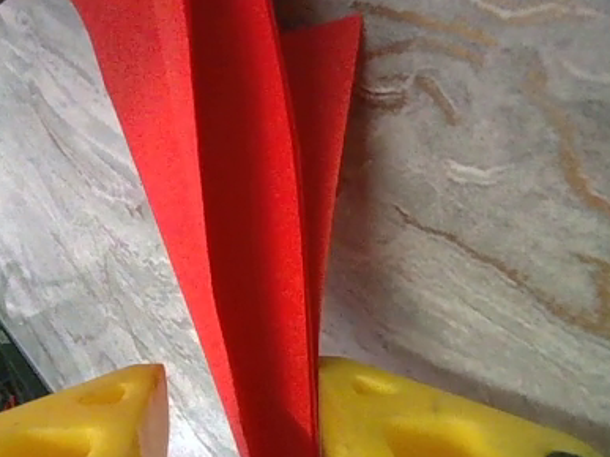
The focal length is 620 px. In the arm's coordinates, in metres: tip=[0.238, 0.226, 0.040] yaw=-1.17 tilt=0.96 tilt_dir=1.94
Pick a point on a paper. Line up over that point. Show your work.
Paper: pixel (230, 141)
Where the gripper would land: (239, 389)
Error right in the image ≈ -0.014 m
Error up in the image ≈ 0.034 m
Image right, in the arm's axes = (cos(yaw), sin(yaw)) = (cos(-1.17), sin(-1.17)) = (0.390, -0.921)
Image up, in the arm's axes = (-sin(yaw), cos(yaw)) = (0.921, 0.390)
Move = error right × image right + error up × image up = -0.014 × (0.390, -0.921) + 0.034 × (0.921, 0.390) = (0.026, 0.026) m
Goal = tip + move = (0.238, 0.226) + (0.026, 0.026) = (0.264, 0.252) m
Distance to move = √(0.026² + 0.026²) = 0.037 m
Lined up before the move (within 0.02 m)? 0.037 ≥ 0.02, so no
